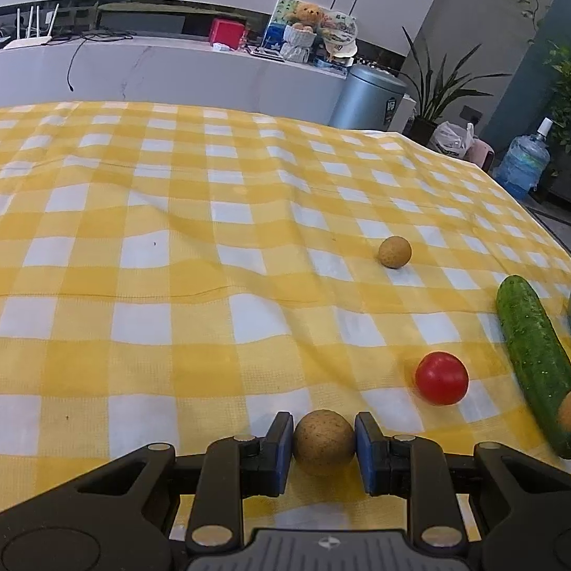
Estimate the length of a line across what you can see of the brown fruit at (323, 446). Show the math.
Real span ≈ 2.3 cm
Edges: (322, 409), (325, 472)
Apparent span = √((325 - 322)² + (472 - 409)²) = 63 px
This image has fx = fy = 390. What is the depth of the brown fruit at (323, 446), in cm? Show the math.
Depth = focal length · real span / apparent span = 390 · 2.3 / 63 = 14.2 cm
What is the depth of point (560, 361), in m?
0.23
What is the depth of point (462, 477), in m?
0.10
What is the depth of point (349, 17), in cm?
139.1
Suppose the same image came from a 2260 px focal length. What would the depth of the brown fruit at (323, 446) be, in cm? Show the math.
Depth = focal length · real span / apparent span = 2260 · 2.3 / 63 = 82.5 cm
